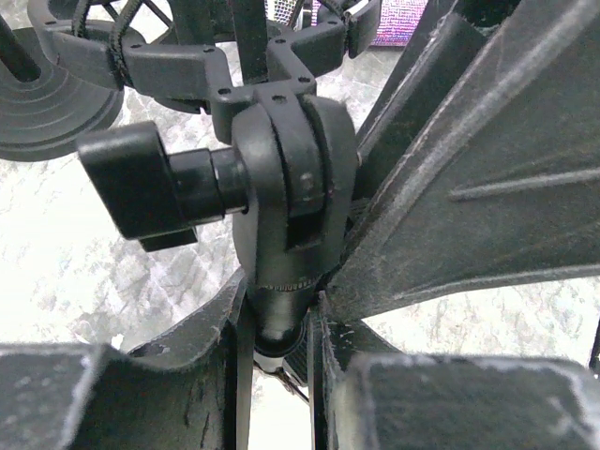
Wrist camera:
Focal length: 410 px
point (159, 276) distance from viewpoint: 24.7cm
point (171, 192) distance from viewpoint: 7.0cm
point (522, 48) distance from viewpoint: 6.1cm
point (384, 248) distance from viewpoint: 8.6cm
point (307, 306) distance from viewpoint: 10.9cm
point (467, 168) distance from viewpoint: 7.4cm
